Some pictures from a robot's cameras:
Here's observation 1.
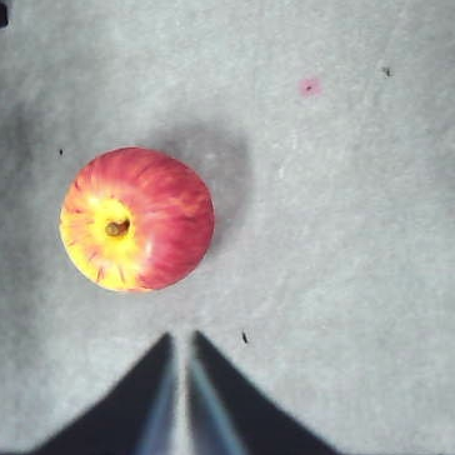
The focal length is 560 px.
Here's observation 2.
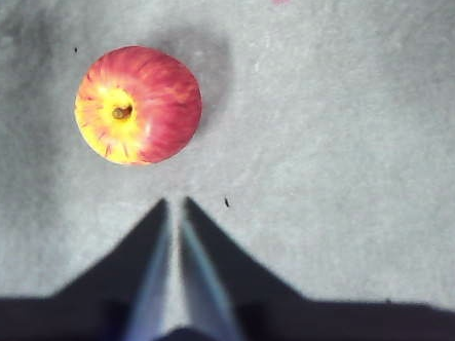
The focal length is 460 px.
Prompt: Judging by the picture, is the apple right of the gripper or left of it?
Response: Left.

